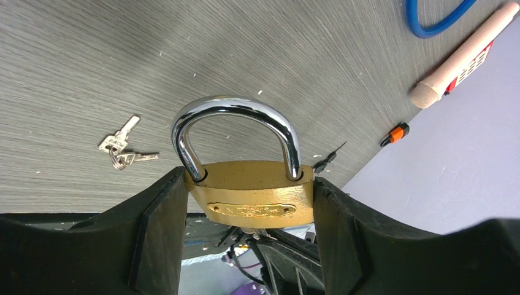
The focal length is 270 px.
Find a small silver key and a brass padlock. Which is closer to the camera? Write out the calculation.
Small silver key: pixel (114, 141), depth ≈ 21.8 cm
Brass padlock: pixel (251, 193), depth ≈ 13.3 cm
Depths: 13.3 < 21.8
Closer to the camera: brass padlock
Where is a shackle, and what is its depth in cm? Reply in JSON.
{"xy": [221, 104], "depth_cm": 11.1}
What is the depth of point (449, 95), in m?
0.664
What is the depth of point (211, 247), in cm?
47.8
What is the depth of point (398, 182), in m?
0.689
